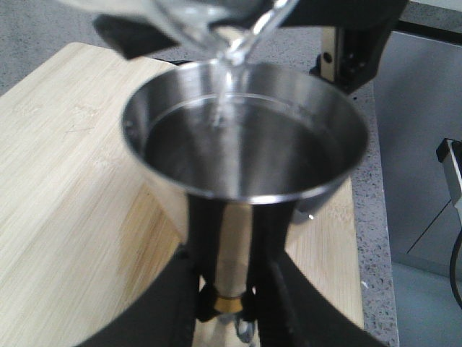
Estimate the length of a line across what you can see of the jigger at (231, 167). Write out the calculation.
Real size ≈ 6.7 cm
Edge pixels: (231, 84), (231, 314)
Size in pixels = 314 - 84 = 230 px
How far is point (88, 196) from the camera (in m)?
0.221
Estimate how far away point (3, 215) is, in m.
0.204
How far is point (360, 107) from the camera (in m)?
0.374
